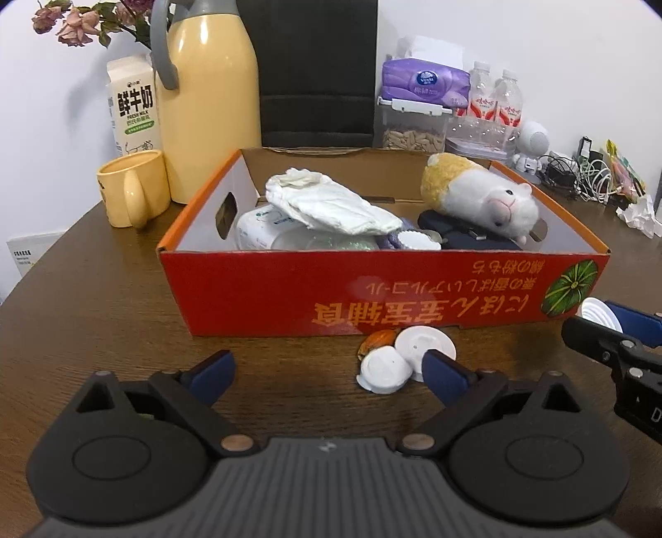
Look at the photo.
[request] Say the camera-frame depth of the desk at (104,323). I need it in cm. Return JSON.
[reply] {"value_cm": 20.0}
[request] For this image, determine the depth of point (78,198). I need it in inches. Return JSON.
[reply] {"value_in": 23.5}
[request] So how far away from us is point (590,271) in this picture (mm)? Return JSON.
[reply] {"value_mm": 175}
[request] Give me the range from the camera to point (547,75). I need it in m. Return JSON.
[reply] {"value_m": 0.440}
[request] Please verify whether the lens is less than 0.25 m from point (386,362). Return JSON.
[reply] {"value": true}
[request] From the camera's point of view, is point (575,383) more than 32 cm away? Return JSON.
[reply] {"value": false}
